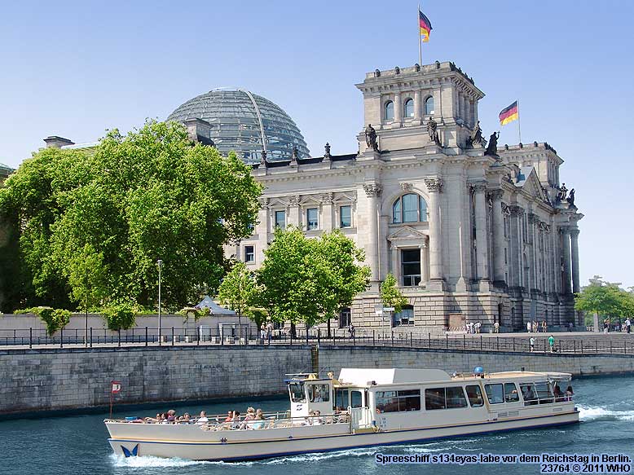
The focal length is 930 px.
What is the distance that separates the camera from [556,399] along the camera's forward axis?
50.2 meters

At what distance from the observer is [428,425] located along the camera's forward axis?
1775 inches

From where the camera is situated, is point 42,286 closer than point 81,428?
No

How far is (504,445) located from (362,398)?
7.12m

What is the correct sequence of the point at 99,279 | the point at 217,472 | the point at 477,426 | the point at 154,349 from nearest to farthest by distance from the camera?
the point at 217,472
the point at 477,426
the point at 154,349
the point at 99,279

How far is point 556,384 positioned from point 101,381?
1033 inches

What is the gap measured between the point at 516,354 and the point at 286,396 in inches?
856

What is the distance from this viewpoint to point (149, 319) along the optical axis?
6738cm

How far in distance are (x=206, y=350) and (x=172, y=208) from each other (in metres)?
17.0

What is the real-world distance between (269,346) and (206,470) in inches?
1003

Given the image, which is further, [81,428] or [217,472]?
[81,428]

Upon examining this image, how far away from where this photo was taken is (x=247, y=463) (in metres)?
40.3

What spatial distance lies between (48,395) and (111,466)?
51.1ft

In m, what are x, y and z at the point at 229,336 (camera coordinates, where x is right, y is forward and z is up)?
(-6.01, 63.81, -6.76)

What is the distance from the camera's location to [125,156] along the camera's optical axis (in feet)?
253

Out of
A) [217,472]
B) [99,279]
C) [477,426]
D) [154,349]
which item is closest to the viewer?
[217,472]

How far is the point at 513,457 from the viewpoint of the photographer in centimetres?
4056

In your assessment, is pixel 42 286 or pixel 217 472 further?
pixel 42 286

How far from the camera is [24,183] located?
78688 millimetres

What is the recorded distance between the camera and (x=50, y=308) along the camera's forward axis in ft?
205

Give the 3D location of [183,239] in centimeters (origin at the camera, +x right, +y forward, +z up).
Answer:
(-1053, 7350, -19)

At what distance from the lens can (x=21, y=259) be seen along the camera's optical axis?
79.2 m

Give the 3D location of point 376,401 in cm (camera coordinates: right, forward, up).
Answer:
(280, 4416, -777)
